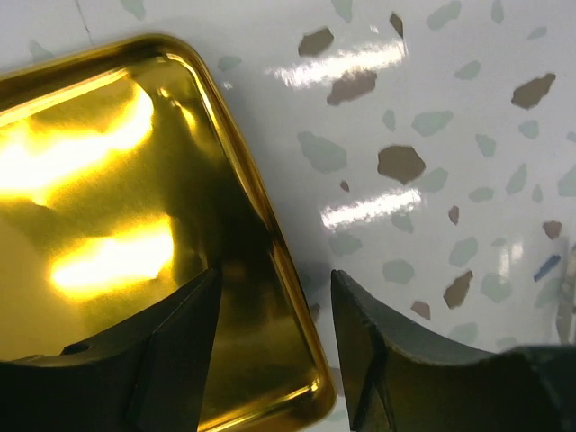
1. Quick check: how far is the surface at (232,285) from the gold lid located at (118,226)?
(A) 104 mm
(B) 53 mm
(B) 53 mm
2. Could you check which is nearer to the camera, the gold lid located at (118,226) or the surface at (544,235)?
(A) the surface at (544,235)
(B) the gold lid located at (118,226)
(B) the gold lid located at (118,226)
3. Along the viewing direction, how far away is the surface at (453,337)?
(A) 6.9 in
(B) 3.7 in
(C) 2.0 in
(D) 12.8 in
(A) 6.9 in
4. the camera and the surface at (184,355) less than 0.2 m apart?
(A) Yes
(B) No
(A) Yes
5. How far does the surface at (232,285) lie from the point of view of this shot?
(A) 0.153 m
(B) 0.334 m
(A) 0.153 m
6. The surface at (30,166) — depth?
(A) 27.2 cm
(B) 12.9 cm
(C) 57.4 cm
(B) 12.9 cm
